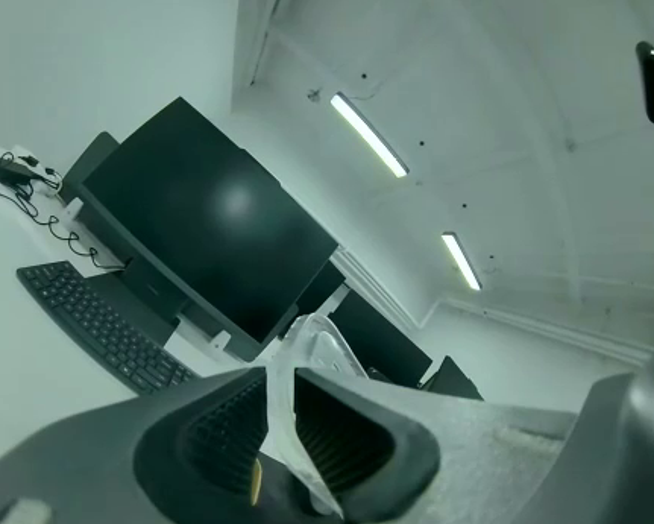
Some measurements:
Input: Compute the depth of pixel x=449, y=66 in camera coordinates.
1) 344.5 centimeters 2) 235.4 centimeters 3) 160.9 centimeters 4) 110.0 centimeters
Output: 3
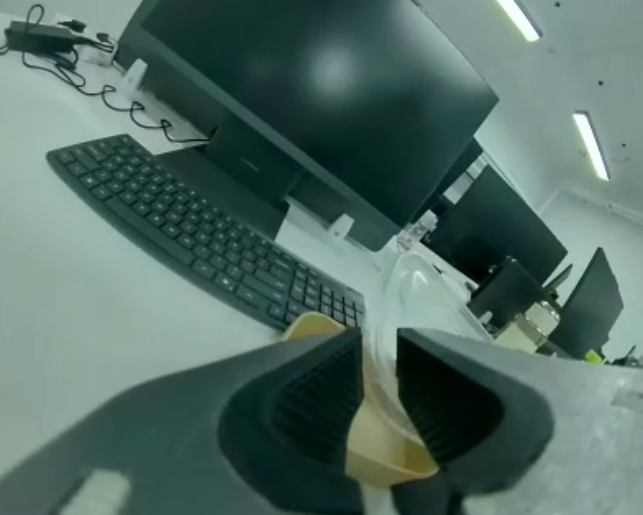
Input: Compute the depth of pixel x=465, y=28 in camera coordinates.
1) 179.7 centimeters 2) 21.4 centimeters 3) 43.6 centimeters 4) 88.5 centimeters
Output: 1
